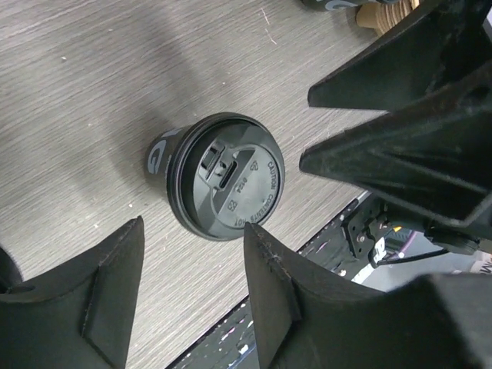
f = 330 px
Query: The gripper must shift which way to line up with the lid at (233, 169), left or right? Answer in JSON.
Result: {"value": "right"}
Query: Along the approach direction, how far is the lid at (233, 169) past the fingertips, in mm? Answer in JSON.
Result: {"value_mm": 67}
